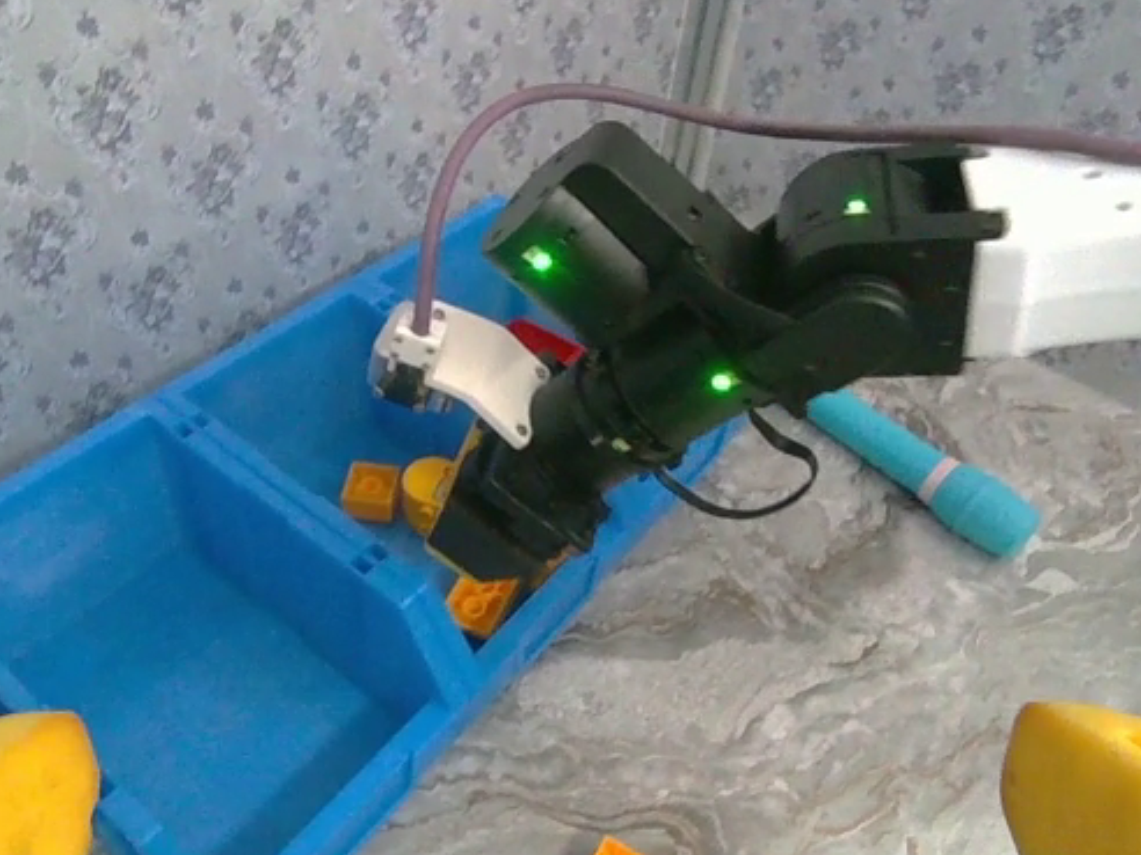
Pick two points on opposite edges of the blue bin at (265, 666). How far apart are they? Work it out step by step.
True size ≈ 24.6 cm
Edges: (125, 410), (453, 738)
Apparent size = sqrt((453 - 125)^2 + (738 - 410)^2) = 464 px
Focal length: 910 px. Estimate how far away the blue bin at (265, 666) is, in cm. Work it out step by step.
Distance from the camera = focal length * true size / apparent size = 910 * 24.6 / 464 = 48.2 cm
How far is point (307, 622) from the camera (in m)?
0.500
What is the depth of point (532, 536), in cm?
40.9
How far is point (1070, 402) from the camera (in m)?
0.741
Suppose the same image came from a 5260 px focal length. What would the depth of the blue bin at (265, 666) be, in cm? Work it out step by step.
Distance from the camera = focal length * true size / apparent size = 5260 * 24.6 / 464 = 278.9 cm
